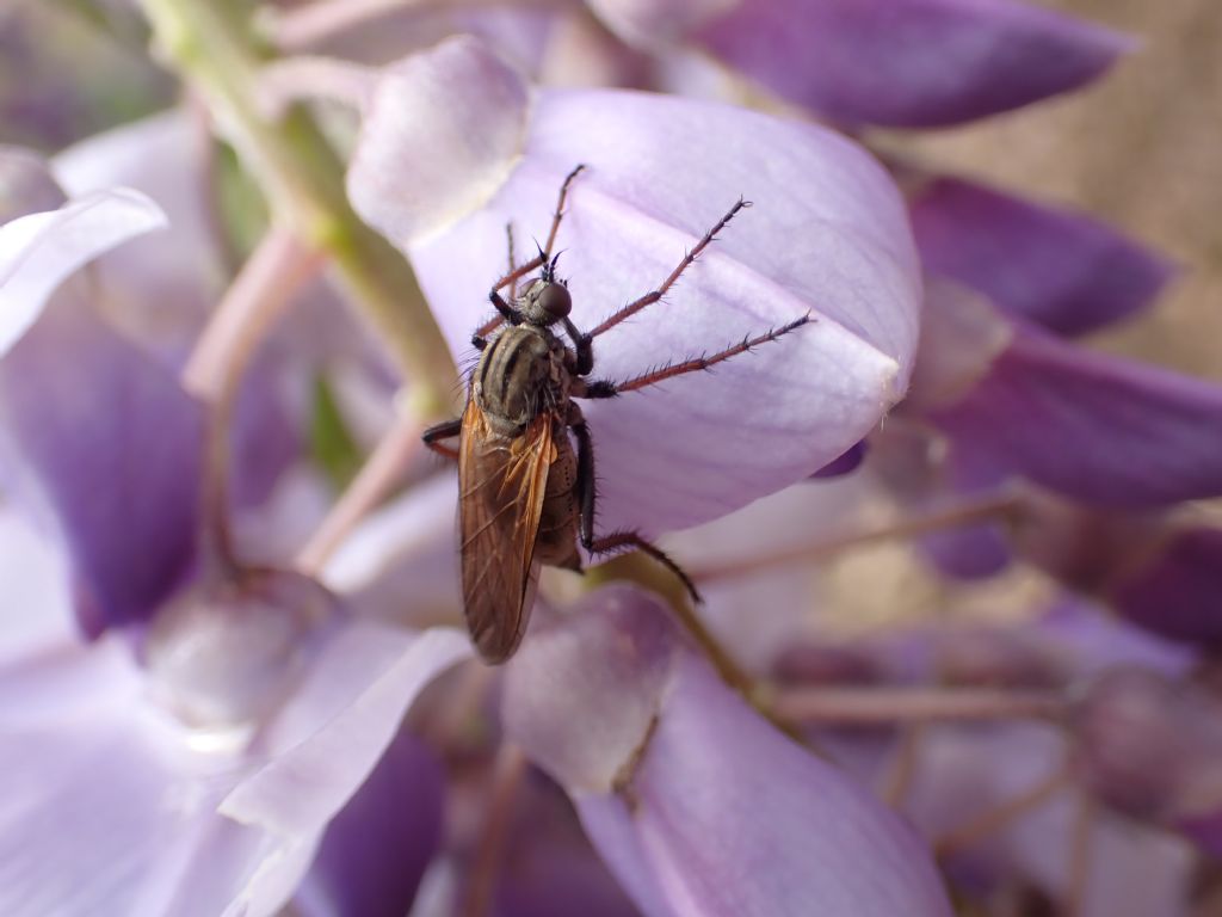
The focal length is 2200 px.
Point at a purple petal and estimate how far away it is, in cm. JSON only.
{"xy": [711, 297], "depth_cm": 5.7}
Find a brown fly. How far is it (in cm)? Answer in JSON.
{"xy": [538, 445], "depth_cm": 7.1}
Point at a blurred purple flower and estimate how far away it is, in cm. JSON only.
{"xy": [1031, 257], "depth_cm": 7.5}
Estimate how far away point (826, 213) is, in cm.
5.7
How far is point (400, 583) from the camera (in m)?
0.085
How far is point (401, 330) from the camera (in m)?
0.073
